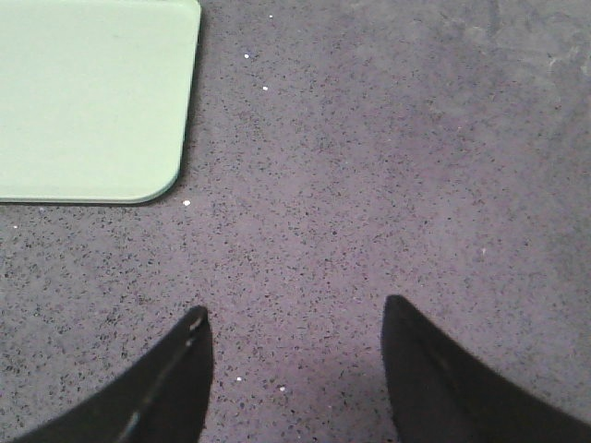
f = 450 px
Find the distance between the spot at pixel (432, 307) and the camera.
0.321 m.

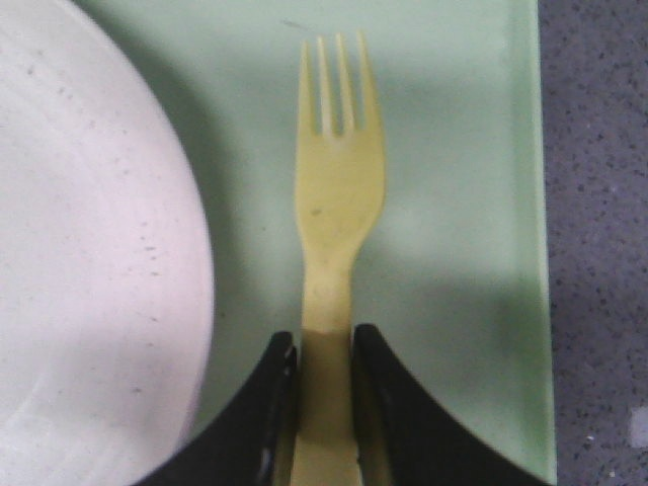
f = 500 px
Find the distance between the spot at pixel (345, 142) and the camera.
0.131 m.

